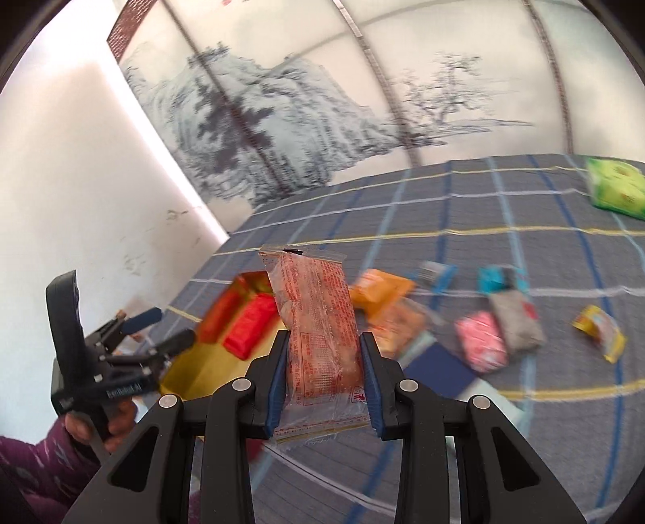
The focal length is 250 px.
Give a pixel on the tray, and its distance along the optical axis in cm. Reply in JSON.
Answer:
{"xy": [194, 371], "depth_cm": 31.6}

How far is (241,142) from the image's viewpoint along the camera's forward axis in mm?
798

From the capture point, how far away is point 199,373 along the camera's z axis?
32.2 cm

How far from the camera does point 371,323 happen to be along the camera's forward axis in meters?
0.26

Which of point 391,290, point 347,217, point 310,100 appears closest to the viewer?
point 391,290

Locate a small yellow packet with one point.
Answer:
(600, 328)

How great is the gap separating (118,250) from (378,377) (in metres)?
1.23

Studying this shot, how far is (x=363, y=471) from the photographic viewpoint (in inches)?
5.82

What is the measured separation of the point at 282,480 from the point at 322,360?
0.17 m

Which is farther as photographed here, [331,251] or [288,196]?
[288,196]

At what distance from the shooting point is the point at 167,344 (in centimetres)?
18.2

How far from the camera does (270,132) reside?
29.11 inches

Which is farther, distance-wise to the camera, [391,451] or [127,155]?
[127,155]

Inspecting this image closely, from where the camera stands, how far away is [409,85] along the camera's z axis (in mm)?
489

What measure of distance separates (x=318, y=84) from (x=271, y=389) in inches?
30.46

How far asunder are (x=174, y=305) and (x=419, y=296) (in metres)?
0.60

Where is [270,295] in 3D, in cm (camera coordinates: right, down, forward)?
(-8.3, 3.5, 37.9)

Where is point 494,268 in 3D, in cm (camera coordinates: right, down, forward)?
(17.2, -0.5, 20.6)

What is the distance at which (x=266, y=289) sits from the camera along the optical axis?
38.8 cm
